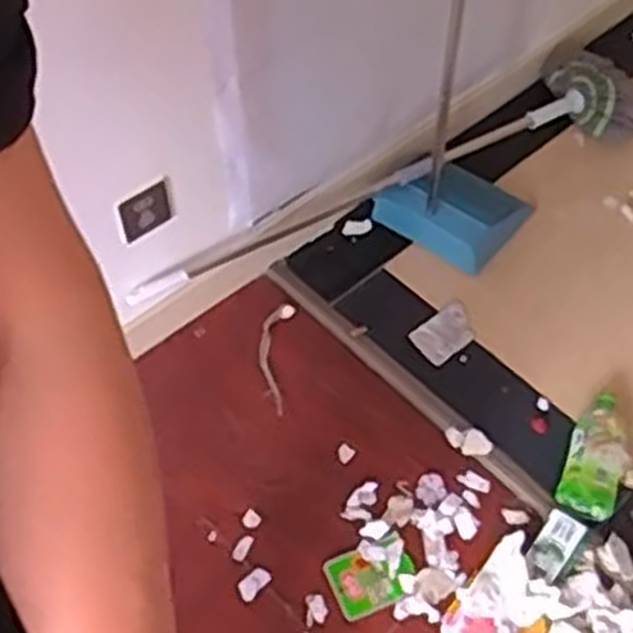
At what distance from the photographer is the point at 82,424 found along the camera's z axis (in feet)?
1.211

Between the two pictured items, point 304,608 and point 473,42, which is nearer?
point 304,608

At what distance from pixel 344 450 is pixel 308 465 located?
0.063 meters

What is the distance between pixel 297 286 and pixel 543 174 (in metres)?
0.576

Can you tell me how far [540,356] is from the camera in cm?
167.5

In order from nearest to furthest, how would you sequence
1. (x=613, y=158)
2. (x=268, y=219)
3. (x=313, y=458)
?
1. (x=313, y=458)
2. (x=268, y=219)
3. (x=613, y=158)

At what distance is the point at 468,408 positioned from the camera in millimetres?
1612

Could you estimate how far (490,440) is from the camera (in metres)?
1.566

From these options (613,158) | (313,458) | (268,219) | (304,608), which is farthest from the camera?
(613,158)

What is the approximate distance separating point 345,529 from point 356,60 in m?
0.784

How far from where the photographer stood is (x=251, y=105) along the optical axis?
1.662m

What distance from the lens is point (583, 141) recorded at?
1.978m

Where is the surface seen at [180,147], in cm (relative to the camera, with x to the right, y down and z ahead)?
(-21.2, -26.2, 147.3)

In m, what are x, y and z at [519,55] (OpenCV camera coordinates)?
(0.411, -0.528, 1.881)

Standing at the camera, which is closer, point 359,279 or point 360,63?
point 360,63

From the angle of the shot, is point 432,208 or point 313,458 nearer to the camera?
point 313,458

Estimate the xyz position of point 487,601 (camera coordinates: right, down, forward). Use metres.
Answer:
(0.248, 0.412, 1.388)

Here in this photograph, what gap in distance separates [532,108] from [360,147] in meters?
0.545

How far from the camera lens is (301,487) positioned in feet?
5.065

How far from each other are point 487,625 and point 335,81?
92.0 cm

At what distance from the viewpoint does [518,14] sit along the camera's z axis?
6.030 feet

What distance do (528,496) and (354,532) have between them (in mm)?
277

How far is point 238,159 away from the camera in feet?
5.258
